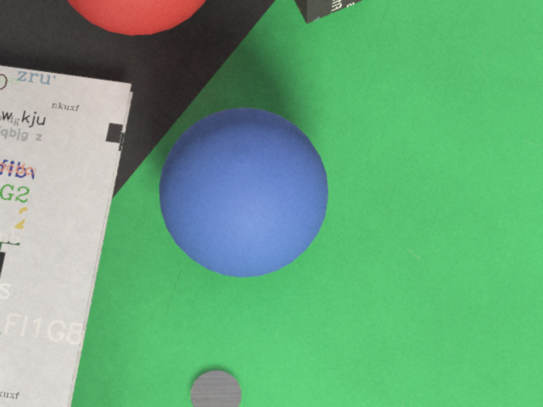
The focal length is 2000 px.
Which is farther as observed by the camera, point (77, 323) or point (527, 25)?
point (527, 25)

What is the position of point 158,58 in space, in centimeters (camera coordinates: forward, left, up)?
(84.7, 4.8, 6.1)

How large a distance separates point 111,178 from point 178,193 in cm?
5.9

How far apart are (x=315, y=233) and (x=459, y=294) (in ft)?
0.227

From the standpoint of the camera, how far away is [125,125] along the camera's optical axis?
0.835m

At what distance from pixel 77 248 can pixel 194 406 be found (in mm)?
80

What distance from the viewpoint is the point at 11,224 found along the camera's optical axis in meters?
0.810

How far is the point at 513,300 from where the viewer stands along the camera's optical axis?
807 mm

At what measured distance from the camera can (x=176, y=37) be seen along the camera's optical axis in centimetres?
85.1

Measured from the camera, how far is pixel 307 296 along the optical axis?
0.808 m

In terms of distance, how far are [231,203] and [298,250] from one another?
38mm

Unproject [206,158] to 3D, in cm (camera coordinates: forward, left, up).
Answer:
(76.1, 2.5, 1.7)

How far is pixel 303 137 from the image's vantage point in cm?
77.8

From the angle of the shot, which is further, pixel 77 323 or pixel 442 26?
pixel 442 26

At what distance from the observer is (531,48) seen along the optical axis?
2.785 ft

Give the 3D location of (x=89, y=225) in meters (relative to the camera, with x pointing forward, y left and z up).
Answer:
(0.809, 0.074, -0.009)

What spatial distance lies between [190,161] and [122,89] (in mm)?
80

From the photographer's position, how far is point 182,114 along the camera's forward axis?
2.750ft

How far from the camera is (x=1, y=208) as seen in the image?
0.813 meters

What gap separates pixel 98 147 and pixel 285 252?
0.101 m
